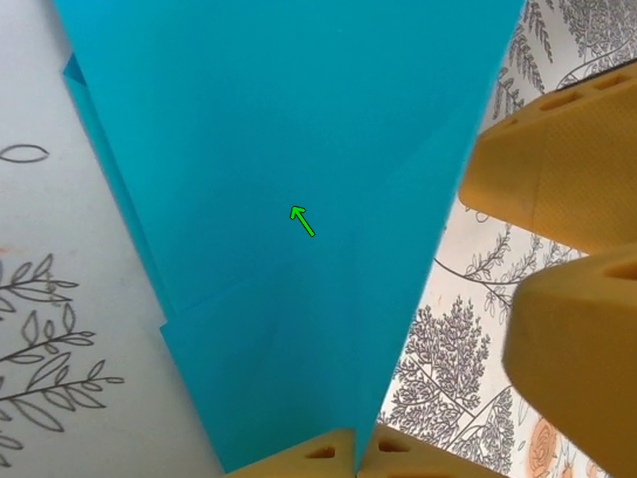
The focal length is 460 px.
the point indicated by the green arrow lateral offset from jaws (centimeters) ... 1.1 left
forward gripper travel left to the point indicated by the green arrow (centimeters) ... 0.7
